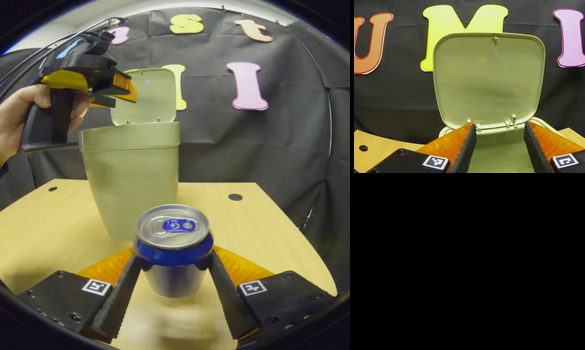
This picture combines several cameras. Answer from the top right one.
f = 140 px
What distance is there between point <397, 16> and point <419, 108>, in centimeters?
40.6
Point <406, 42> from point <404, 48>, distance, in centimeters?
2.6
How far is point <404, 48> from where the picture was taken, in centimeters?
45.7
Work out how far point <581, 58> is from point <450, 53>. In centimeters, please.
51.5
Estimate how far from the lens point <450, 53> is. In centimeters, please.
19.3
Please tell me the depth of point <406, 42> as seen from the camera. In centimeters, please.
45.4
